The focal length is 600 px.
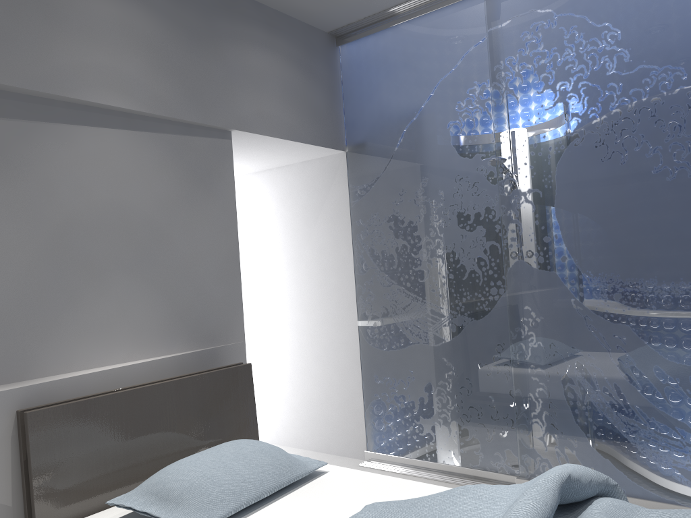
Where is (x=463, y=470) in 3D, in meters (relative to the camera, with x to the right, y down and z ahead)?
(0.67, 1.20, 3.38)

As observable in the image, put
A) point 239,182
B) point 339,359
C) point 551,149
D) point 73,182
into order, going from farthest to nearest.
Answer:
point 239,182 → point 339,359 → point 551,149 → point 73,182

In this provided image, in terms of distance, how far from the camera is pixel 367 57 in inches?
147

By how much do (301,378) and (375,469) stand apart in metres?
0.85

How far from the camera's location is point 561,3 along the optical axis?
2954 millimetres

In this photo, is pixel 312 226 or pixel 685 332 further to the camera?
pixel 312 226

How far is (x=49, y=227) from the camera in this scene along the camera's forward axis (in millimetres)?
2361

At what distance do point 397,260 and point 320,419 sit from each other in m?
1.28

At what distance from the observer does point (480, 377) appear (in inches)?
130

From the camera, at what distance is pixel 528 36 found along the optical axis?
10.0 ft

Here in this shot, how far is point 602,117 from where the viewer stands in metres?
2.85

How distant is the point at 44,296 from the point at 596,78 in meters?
2.63

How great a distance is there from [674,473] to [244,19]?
3078mm

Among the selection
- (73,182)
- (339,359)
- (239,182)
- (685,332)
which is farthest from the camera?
(239,182)

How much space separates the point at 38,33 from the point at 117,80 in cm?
35

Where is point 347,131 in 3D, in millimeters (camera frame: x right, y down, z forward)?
(11, -821, 3841)

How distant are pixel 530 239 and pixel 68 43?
2.31m

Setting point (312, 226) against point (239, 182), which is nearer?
point (312, 226)

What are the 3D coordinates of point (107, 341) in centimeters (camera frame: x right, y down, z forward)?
(-100, 35, 252)

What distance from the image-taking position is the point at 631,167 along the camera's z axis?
2.77m

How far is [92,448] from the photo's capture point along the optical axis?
2.20m

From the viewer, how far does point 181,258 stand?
2.83 m

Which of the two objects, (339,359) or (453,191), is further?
(339,359)
